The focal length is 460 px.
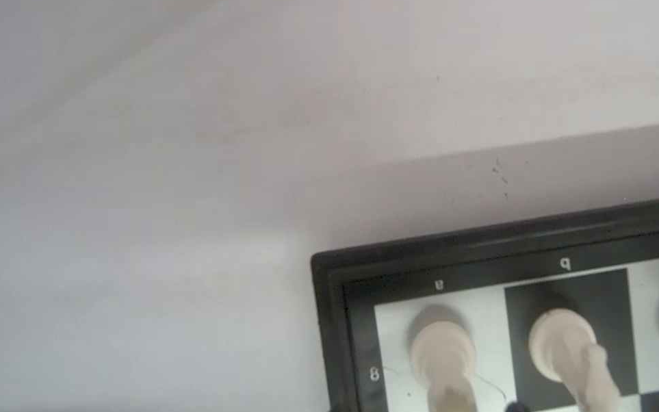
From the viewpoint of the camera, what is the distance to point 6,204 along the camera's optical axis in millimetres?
162

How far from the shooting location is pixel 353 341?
13.0 cm

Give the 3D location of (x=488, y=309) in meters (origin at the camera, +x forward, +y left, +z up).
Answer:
(0.123, -0.045, -0.027)

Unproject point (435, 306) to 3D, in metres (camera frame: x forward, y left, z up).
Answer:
(0.126, -0.030, -0.026)

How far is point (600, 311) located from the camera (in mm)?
118

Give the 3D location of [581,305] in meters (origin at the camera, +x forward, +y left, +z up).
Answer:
(0.119, -0.070, -0.026)

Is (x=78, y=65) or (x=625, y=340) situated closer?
(x=625, y=340)

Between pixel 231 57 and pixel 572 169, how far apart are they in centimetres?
11.0

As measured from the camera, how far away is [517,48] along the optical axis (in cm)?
13.2

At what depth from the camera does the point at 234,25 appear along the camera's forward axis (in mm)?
144

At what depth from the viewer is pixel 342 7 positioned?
0.14m

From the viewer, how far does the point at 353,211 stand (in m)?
0.15

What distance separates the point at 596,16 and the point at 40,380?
0.662ft

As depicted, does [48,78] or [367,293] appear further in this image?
[48,78]

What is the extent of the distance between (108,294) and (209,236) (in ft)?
0.11

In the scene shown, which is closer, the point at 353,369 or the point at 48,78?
the point at 353,369

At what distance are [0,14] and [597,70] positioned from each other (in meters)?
0.18

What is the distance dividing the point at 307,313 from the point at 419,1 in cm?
9.7

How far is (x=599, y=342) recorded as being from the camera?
0.12m

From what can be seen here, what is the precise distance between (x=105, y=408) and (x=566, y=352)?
0.461ft

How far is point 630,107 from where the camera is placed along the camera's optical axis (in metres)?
0.13
